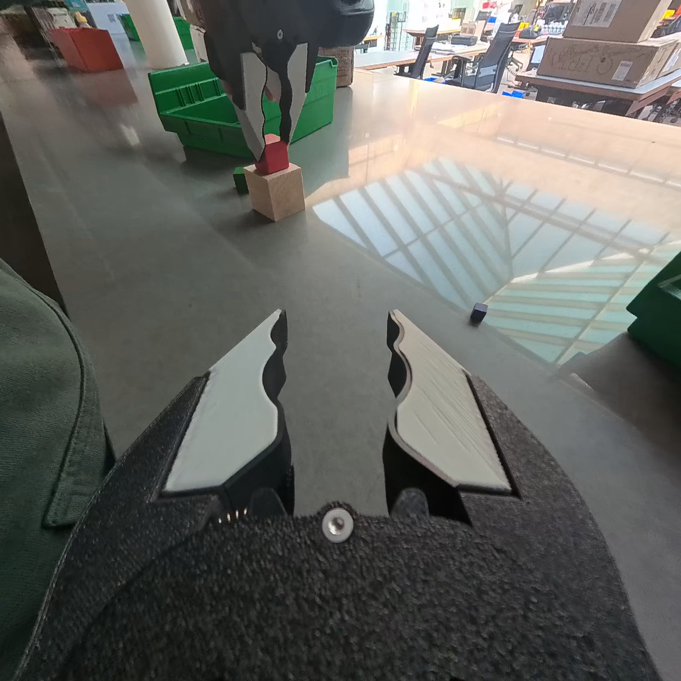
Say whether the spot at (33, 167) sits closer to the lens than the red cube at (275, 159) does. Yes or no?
No.
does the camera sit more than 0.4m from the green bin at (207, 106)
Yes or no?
Yes.
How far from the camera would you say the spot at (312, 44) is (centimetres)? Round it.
26cm.
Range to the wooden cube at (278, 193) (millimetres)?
344mm.
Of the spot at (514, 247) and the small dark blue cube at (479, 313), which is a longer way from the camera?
The spot at (514, 247).
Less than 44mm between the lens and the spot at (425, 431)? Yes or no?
No.
